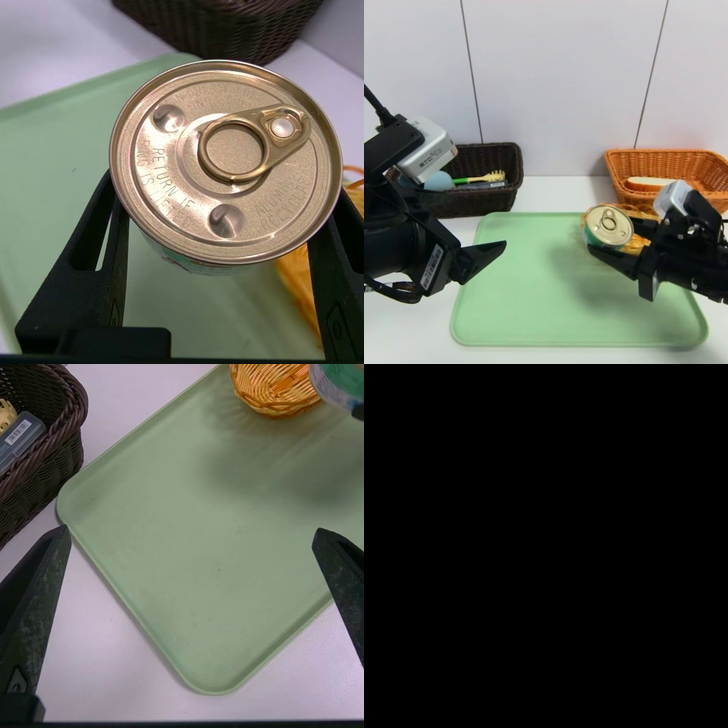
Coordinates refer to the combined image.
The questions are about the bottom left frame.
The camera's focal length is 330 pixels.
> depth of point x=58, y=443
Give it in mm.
272 mm.
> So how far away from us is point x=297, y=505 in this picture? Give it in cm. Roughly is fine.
32 cm.
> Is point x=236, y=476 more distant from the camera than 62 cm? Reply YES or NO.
NO.
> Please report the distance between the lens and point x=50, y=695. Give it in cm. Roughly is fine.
29 cm.
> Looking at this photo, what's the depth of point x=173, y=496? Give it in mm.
344 mm.
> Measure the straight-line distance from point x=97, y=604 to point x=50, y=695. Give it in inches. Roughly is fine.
4 in.
